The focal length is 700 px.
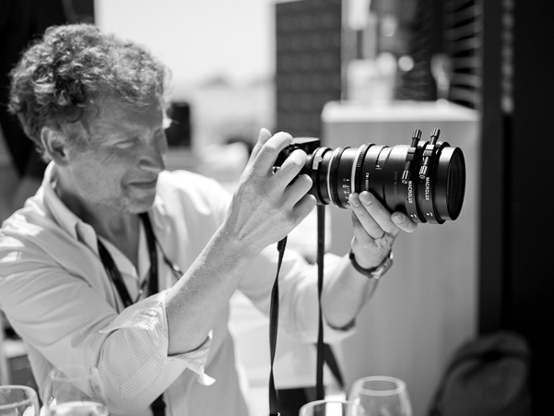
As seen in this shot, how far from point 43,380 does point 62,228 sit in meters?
0.26

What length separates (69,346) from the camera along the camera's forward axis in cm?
108

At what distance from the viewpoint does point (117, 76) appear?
1.14m

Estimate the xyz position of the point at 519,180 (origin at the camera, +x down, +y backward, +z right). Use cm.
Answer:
(-9, -219, 76)

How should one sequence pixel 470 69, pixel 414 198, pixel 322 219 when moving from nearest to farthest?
1. pixel 414 198
2. pixel 322 219
3. pixel 470 69

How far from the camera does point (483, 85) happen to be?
2269 millimetres

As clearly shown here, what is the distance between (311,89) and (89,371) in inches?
220

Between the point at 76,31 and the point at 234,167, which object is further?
the point at 234,167

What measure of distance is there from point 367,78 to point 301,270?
170 centimetres

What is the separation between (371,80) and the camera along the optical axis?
2896 mm

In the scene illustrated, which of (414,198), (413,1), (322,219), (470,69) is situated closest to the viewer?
(414,198)

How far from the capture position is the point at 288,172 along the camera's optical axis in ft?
3.13

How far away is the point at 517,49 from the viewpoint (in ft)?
7.02

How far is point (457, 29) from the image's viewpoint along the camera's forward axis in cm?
322

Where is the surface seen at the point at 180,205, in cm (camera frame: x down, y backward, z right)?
(-1, -138, -19)

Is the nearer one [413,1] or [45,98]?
[45,98]

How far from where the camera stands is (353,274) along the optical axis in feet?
3.95

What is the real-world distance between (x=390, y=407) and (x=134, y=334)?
39 cm

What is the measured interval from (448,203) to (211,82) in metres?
7.08

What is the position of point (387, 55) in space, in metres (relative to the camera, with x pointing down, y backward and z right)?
(-0.73, -3.39, 0.53)

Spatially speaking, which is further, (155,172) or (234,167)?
(234,167)

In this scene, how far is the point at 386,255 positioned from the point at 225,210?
1.28 feet

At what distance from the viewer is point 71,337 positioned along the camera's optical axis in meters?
1.07
